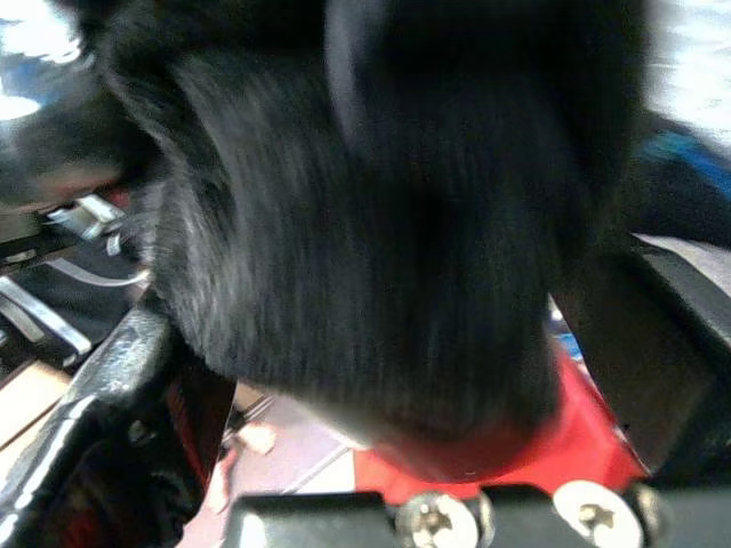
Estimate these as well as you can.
| distance between pixel 183,508 and pixel 693,452 (meters) | 0.069 |
| estimated depth of pixel 587,351 (meters) | 0.082 |
| distance from pixel 587,351 to pixel 656,357 (meters) | 0.017 |
| est. distance pixel 673,304 to pixel 202,349 (meters) | 0.064 |
